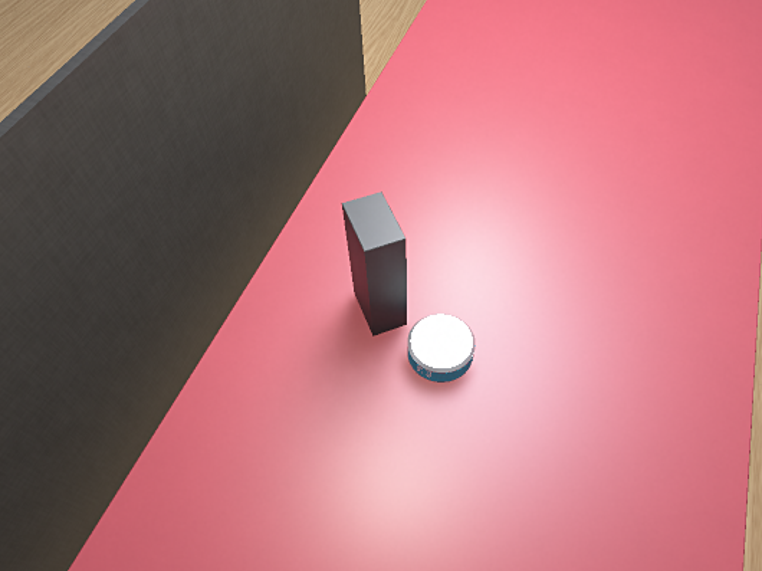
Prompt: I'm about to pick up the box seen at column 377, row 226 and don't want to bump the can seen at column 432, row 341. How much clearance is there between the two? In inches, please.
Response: Approx. 0.8 inches.

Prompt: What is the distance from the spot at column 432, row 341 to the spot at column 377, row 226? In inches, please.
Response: Approx. 6.6 inches.

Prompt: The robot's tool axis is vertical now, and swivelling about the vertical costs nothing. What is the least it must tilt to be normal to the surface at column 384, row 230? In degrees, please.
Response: Approx. 0 deg.

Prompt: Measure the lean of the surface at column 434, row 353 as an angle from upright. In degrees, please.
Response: Approx. 90 deg.

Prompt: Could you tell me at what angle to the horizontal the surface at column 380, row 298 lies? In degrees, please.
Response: Approx. 90 deg.

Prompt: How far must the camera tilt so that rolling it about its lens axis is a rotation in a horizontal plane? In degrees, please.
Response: Approx. 35 deg.

